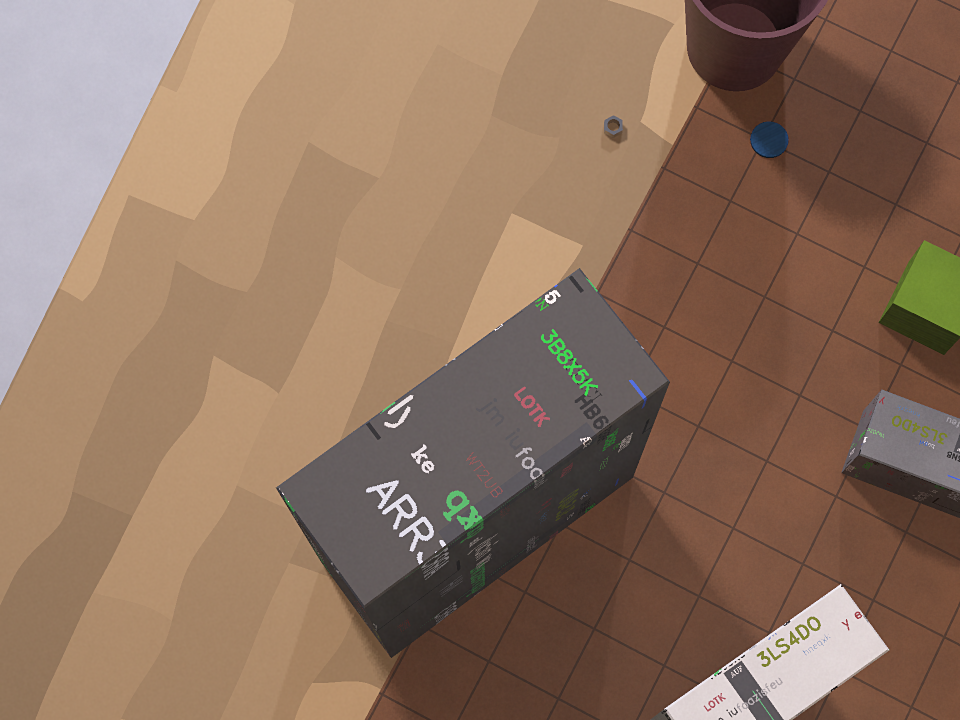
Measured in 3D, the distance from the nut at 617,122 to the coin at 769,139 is 8.1 cm.
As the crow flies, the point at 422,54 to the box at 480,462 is 33.9 cm.
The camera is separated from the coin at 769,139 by 100.6 cm.
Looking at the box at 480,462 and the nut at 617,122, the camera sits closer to the box.
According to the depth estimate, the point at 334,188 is 100.5 cm from the camera.
